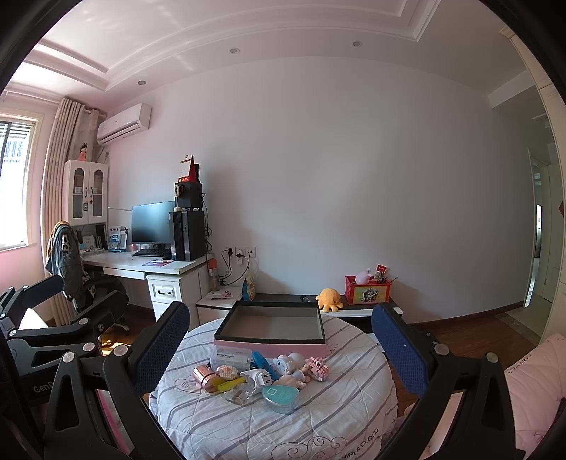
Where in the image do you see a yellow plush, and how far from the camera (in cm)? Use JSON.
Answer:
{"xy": [328, 299], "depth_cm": 142.7}

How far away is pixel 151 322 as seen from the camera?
5.986 feet

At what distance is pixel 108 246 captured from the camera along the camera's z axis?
76.05 inches

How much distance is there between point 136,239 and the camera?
68.39 inches

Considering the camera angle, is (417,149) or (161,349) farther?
(417,149)

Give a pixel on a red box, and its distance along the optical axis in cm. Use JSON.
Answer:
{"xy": [368, 290], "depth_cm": 146.9}

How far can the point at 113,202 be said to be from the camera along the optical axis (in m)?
1.944

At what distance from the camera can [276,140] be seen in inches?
64.91

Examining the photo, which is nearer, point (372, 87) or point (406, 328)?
point (406, 328)

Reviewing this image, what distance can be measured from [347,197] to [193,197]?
46.80 inches

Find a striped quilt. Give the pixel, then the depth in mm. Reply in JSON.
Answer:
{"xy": [283, 424], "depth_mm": 280}

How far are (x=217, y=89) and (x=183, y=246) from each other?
4.940 feet

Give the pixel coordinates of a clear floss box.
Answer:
(230,356)

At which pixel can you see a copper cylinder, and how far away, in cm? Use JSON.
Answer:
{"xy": [203, 377], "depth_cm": 36.1}

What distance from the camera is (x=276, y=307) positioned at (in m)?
0.719

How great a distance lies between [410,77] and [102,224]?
370.2cm

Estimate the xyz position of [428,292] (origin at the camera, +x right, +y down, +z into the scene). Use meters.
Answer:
(1.358, 0.451, 1.604)

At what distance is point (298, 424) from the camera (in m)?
0.279

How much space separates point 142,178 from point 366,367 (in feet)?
7.734

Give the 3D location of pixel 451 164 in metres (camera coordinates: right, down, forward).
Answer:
(1.596, -0.717, 1.444)

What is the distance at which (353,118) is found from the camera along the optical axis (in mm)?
1543

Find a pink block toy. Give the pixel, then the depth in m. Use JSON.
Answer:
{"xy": [317, 368], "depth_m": 0.396}

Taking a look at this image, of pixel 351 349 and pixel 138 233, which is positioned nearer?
pixel 351 349
